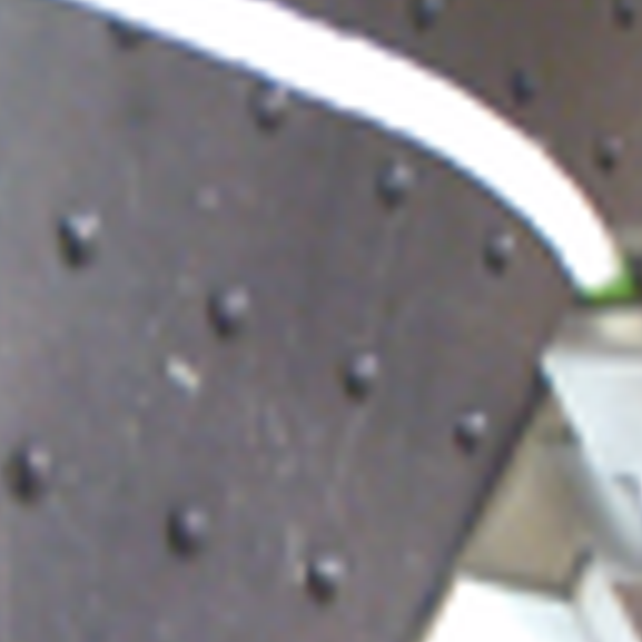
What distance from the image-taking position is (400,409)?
6.84 inches

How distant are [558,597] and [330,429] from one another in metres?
0.041

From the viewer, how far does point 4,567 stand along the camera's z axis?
13.4cm

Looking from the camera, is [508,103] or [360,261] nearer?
[360,261]

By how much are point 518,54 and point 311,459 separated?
7.4 centimetres

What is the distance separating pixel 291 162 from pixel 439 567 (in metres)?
0.059

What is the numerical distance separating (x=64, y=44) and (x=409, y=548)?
8.4cm

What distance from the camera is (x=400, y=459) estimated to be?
6.83 inches

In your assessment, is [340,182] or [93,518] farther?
[340,182]

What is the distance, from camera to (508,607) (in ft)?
0.564

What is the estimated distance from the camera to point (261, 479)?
6.22 inches

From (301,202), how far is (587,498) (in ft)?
0.212

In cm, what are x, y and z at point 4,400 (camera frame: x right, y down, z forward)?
(-4.3, 0.8, 13.5)

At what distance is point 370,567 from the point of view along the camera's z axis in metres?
0.169

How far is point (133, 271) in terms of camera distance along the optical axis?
0.483 feet

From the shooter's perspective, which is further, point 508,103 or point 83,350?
point 508,103

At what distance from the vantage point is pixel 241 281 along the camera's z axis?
15.7cm

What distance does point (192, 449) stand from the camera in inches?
5.96

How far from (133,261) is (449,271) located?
60 mm

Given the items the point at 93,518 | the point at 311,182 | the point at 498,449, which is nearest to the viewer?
the point at 93,518

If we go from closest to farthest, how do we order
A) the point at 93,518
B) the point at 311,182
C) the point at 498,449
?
the point at 93,518 < the point at 311,182 < the point at 498,449

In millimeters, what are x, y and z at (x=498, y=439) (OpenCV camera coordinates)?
(32, 16, 187)

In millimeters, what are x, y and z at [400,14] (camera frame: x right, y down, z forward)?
(14, -40, 177)
